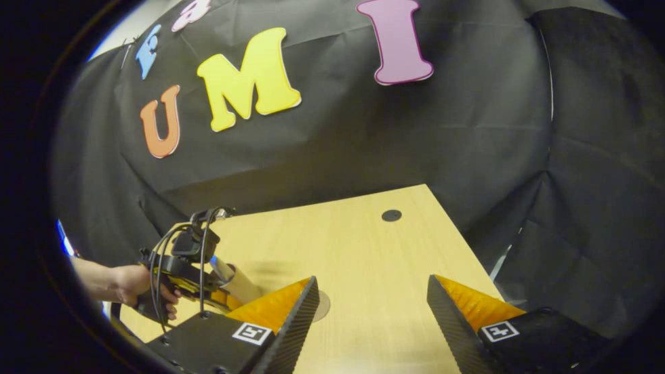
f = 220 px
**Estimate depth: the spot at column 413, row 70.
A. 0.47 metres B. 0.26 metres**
A. 0.47 metres

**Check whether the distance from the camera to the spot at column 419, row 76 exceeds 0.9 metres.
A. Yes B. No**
B. No

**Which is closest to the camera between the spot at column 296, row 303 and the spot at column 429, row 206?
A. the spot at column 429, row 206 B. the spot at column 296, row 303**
B. the spot at column 296, row 303

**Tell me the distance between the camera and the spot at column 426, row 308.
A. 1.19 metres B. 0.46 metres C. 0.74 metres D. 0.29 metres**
D. 0.29 metres

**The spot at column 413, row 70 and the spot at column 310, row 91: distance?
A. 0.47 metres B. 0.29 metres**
B. 0.29 metres

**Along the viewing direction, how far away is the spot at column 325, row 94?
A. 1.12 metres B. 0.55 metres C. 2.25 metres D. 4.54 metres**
B. 0.55 metres

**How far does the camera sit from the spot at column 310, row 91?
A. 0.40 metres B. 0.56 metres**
B. 0.56 metres

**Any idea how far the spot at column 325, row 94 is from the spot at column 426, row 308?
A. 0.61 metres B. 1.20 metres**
A. 0.61 metres

